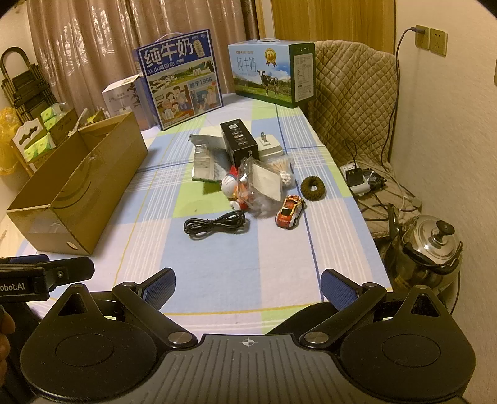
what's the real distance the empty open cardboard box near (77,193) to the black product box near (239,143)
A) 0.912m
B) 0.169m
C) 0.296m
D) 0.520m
C
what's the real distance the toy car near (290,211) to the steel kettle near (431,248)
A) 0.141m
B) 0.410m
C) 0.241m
B
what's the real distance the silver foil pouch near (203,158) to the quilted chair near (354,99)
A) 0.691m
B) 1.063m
A
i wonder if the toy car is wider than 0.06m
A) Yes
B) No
B
